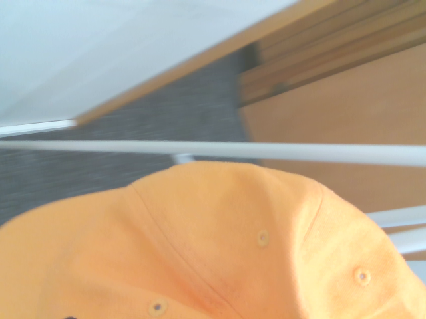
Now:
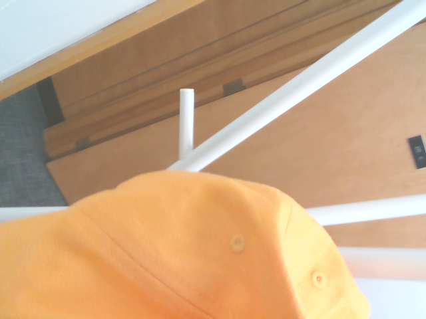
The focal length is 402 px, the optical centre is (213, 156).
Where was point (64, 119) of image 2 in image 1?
[261, 63]
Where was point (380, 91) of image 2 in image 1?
out of view
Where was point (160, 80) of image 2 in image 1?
[372, 15]
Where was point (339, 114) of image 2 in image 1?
out of view
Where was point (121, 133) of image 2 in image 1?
[320, 78]
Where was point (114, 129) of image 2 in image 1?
[312, 73]
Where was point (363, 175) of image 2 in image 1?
out of view
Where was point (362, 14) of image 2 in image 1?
out of view
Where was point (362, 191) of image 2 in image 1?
out of view
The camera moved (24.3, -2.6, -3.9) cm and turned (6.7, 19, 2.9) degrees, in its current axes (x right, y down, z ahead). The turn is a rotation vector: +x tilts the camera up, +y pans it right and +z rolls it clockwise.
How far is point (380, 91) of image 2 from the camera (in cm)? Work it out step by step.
Match in image 1: out of view, so can't triangulate
Depth ~ 133.1 cm
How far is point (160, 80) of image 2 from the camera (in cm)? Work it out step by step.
Match in image 1: (372, 15)
Lens distortion: small
Corrected for the turn = (372, 15) rotated by (-6.7, -19, -2.9) degrees = (223, 70)
Parallax in x = 223 - 160 = 63 px
Pixels from centre = 223 - 213 = 10 px
Depth = (focal length * move right - pixels from centre * move ahead) / parallax = (402 * 24.3 - 10 * (-3.9)) / 63 = (9768.6 - (-39)) / 63 = 9807.6 / 63 = 155.7 cm
